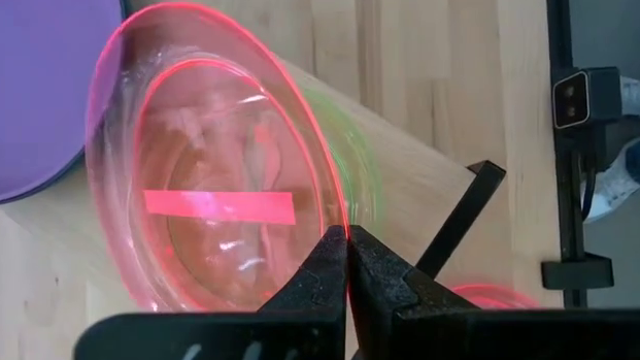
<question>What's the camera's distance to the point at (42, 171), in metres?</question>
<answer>Around 0.208 metres.</answer>
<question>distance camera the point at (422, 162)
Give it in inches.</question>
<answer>Around 7.9 inches.</answer>
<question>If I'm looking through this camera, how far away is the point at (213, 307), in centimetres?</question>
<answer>Around 15.3 centimetres.</answer>
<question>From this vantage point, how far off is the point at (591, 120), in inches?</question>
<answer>Around 10.8 inches.</answer>
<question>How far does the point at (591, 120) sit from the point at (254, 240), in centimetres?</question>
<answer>Around 29.6 centimetres.</answer>
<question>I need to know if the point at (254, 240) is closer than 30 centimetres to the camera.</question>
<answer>Yes.</answer>
